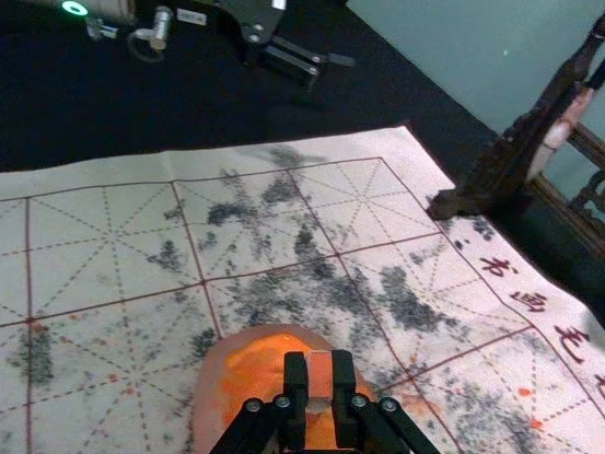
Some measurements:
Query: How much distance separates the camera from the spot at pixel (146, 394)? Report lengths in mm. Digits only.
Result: 222
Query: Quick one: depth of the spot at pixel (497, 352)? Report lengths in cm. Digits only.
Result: 27.1
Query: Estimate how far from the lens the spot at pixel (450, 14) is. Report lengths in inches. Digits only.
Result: 20.5
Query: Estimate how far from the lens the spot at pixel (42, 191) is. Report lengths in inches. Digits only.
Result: 11.9
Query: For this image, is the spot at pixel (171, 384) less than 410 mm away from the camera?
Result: Yes
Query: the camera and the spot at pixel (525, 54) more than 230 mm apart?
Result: Yes
